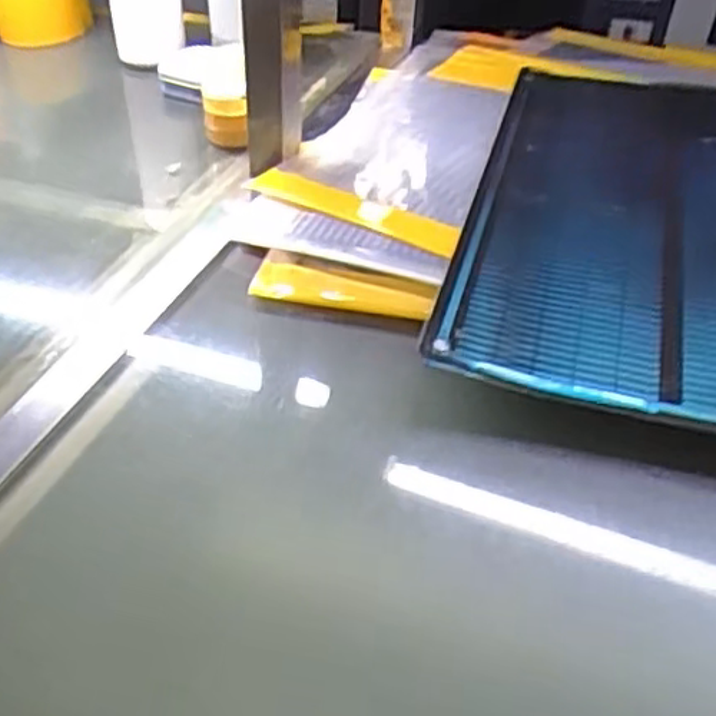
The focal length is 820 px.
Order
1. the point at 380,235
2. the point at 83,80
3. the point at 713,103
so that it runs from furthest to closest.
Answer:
the point at 83,80 > the point at 713,103 > the point at 380,235

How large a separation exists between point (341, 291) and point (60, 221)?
0.720 feet

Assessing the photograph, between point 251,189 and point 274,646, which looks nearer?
point 251,189

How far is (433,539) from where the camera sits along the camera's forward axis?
0.728 metres

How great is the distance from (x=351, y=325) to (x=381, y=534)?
0.316 metres

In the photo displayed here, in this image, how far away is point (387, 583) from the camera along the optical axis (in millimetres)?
738

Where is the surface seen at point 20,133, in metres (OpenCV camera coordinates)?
(-0.356, -0.236, 0.836)

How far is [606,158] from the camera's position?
60.4cm

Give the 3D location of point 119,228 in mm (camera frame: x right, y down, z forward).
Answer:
(-164, -88, 550)

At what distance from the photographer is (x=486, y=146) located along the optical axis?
0.628 metres

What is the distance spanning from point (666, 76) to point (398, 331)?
38.9cm

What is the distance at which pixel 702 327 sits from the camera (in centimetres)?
51.3

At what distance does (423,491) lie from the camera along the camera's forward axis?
0.737 meters

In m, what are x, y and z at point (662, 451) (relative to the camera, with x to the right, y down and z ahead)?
(0.140, 0.046, 0.417)

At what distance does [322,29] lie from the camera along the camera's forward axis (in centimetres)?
80.3

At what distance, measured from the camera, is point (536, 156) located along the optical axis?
2.034ft

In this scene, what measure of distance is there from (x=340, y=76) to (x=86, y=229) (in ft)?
0.953

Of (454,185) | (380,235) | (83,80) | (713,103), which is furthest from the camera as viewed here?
(83,80)

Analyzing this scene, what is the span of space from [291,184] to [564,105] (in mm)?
246

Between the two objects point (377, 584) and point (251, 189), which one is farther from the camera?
point (377, 584)

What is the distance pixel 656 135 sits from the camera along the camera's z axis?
2.120 ft

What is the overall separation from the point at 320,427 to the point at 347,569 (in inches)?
5.44

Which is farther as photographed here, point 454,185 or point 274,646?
point 274,646
